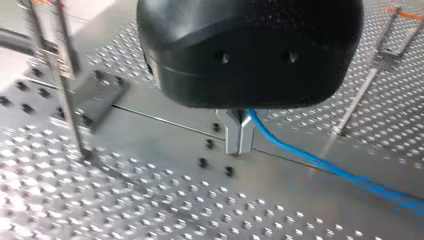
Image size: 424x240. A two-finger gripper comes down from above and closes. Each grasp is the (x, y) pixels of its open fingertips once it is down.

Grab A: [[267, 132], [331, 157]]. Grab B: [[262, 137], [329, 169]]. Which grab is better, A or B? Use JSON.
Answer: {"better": "B", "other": "slips"}

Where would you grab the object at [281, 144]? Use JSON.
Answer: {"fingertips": [[263, 138], [327, 168]]}

